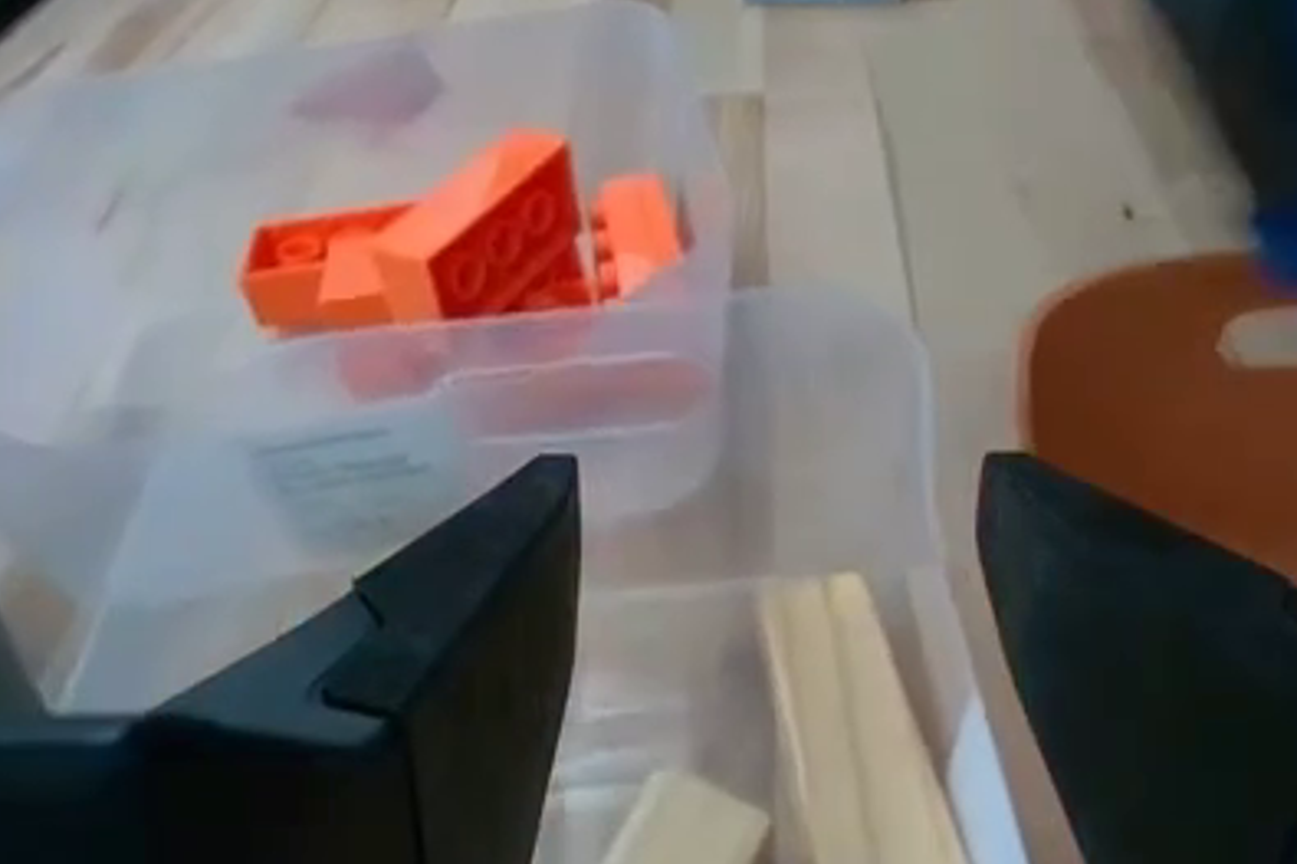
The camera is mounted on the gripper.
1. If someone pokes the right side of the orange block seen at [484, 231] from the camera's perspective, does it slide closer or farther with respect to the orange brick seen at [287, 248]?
closer
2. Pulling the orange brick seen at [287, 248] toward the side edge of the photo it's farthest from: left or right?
right
